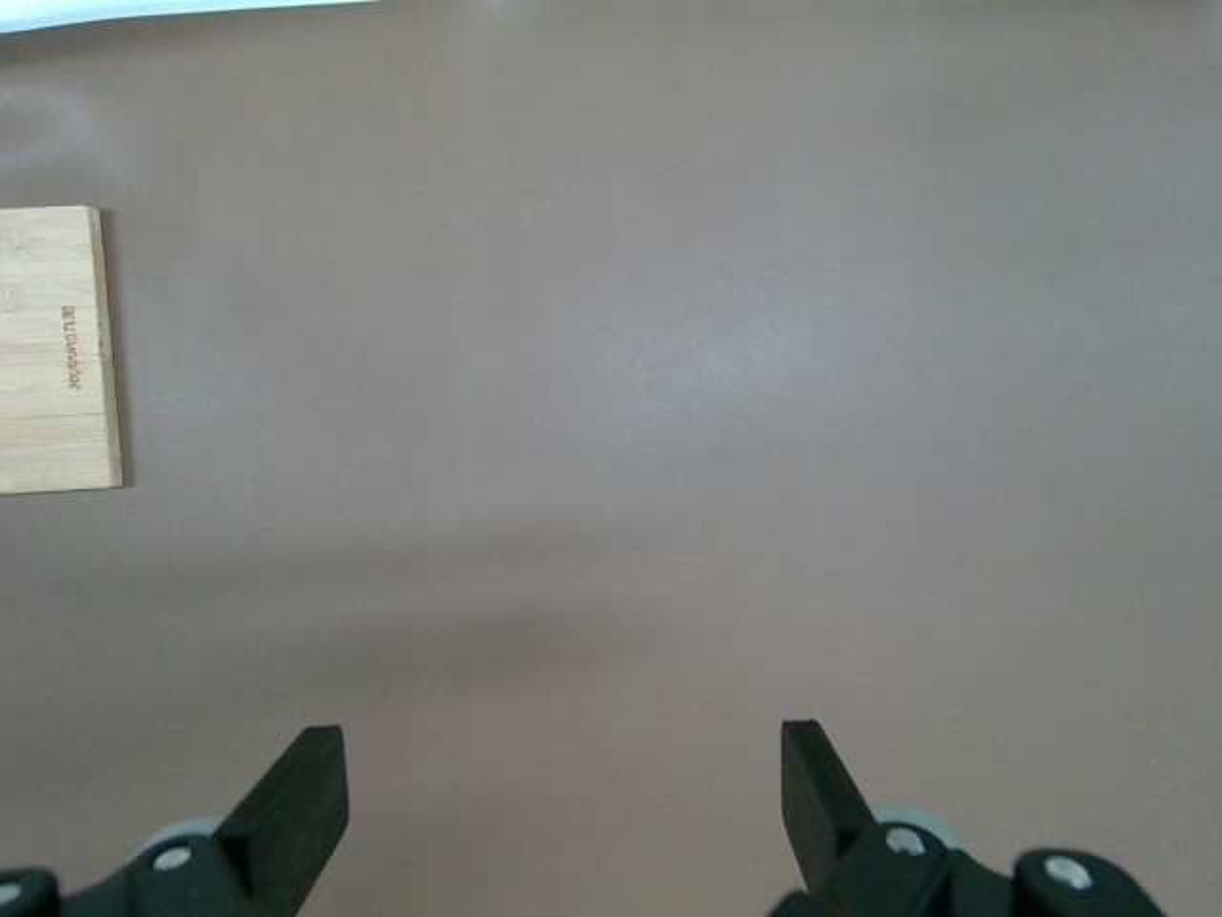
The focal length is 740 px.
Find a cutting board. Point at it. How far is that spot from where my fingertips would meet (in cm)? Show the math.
Where the fingertips would meet: at (566, 730), depth ≈ 16.4 cm
Cutting board: at (58, 373), depth ≈ 62.4 cm
Ahead = object depth - fingertip depth = 62.4 - 16.4 = 46.0 cm
Right of the fingertips ≈ -46.5 cm
Down from the fingertips ≈ -13.5 cm
Straight-line distance = sqrt(ahead^2 + right^2 + down^2) = sqrt(46.0^2 + (-46.5)^2 + (-13.5)^2) = 66.8 cm
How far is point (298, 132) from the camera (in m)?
0.628
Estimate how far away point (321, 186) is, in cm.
63.0
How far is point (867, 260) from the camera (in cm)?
63.2
